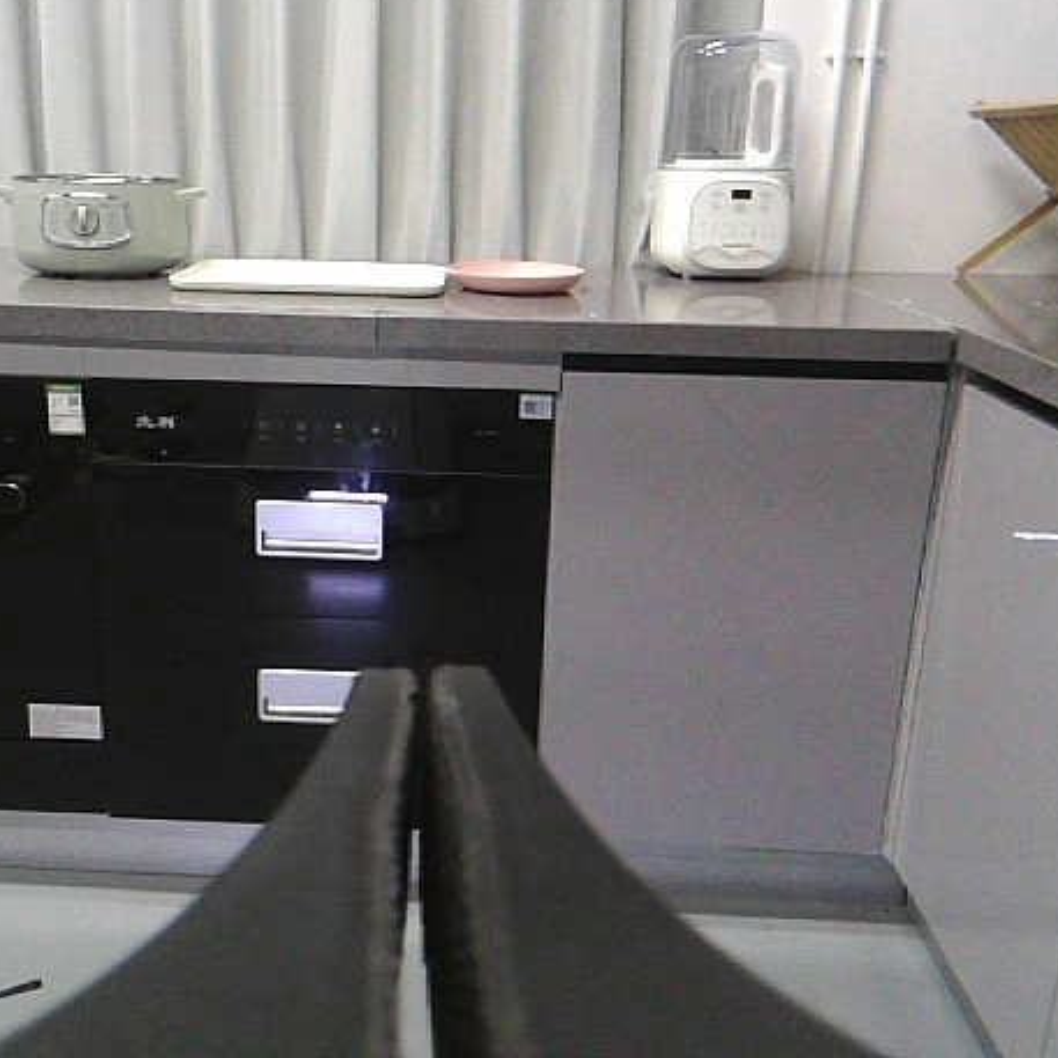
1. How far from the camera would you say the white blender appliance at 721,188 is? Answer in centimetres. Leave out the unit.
174.1
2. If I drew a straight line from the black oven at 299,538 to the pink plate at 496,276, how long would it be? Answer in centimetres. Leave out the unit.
44.8
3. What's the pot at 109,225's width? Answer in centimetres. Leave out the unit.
13.7
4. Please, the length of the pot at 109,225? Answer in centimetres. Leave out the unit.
24.0
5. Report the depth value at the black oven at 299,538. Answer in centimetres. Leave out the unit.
149.4
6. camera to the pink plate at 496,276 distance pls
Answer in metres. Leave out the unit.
1.574
